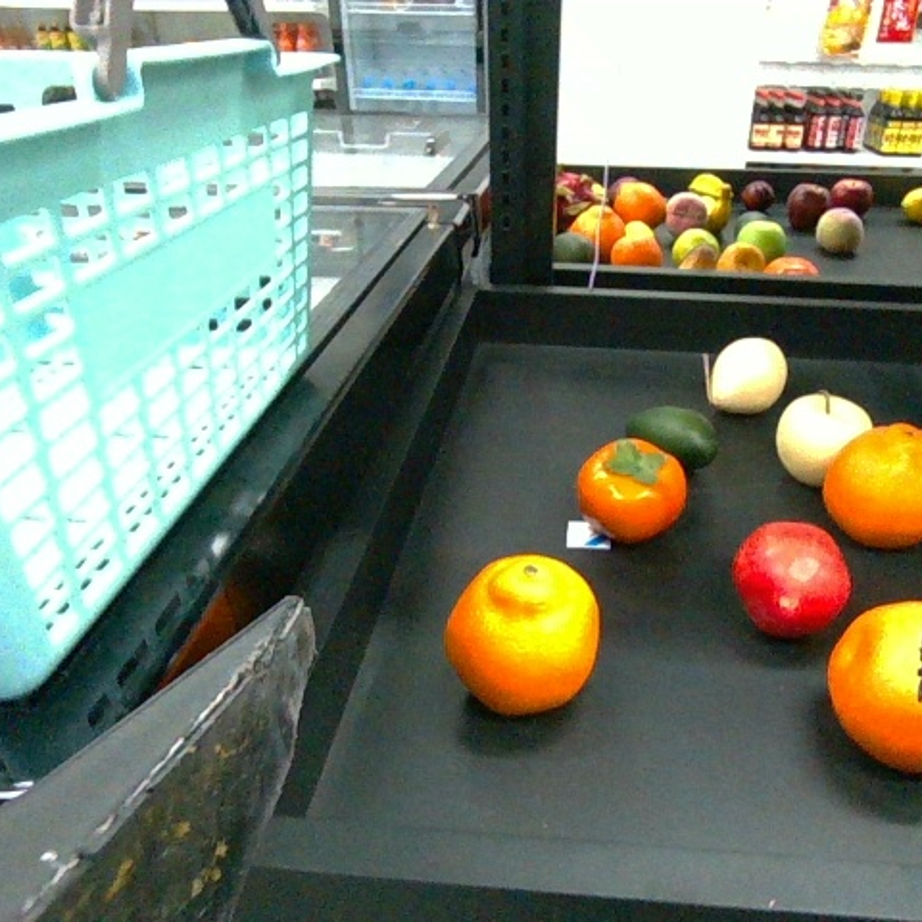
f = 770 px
[request] Before I do anything, I need to know how wide the pomegranate is. In centimeters, please. Reply in plain English.
[reply] 7.8 centimetres, roughly.
[request] Give me the range from the camera to the tray. In centimeters, please. Reply in plain English.
[reply] Estimated at 45.9 centimetres.
[request] Which of the teal basket and the pomegranate is the camera farther from? Reply in plain English.
[reply] The pomegranate is the farther one.
